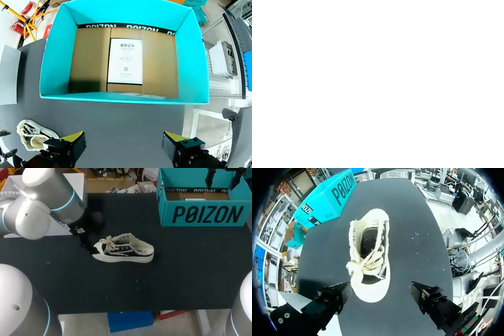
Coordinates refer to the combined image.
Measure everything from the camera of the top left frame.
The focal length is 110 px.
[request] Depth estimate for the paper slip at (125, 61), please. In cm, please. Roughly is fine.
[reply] 35 centimetres.
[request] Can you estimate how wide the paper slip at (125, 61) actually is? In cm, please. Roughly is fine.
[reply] 11 centimetres.
